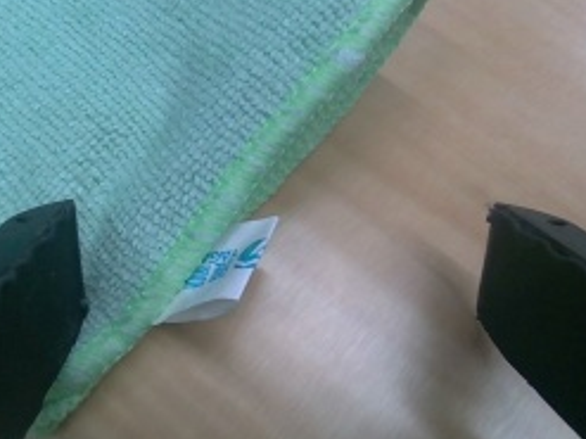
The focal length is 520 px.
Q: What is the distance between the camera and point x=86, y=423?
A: 4 in
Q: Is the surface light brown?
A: Yes, it is light brown.
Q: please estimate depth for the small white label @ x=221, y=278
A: 4 in
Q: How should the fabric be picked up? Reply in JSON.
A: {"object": "fabric", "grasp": "pinch a fold near the edge", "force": "gentle but firm", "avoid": "pulling on the tag"}
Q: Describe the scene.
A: A textured fabric item in a light green shade lies on a light brown, wood-like surface, with a small printed tag sticking out from its edge. Two dark gripper fingers reach in from the left and right sides of the view.
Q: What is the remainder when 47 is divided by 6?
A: The remainder is 5, since 6 times 7 is 42.
